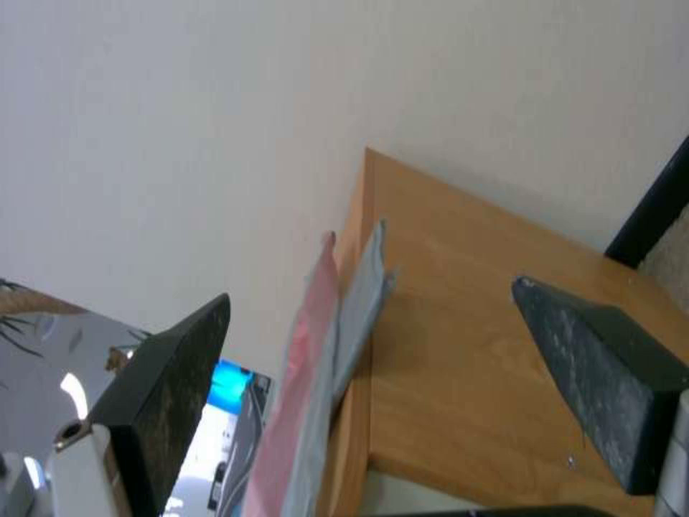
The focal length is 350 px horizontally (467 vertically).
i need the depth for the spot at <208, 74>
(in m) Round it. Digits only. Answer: 0.46
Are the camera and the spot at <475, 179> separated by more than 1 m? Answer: no
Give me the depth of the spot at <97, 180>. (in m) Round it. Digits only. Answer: 0.54
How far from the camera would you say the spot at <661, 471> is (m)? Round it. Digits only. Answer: 0.08
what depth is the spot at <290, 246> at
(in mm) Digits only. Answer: 570
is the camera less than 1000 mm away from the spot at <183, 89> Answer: yes
